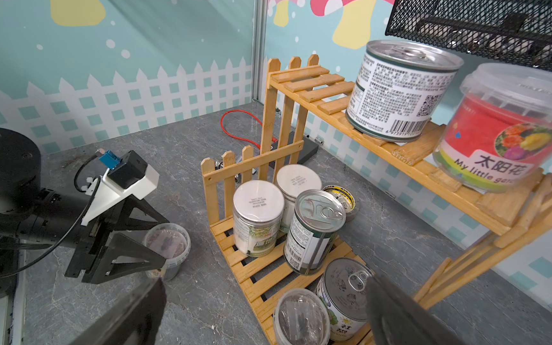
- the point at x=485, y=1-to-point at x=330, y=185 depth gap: 24.9 centimeters
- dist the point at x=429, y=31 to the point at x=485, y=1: 6.9 centimeters
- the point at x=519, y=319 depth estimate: 39.8 centimeters
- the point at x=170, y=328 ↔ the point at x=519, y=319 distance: 58.5 centimeters
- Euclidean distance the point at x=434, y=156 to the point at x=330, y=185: 37.1 centimeters
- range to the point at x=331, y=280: 29.2 centimeters
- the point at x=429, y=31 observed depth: 32.7 centimeters
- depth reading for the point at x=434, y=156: 18.9 centimeters
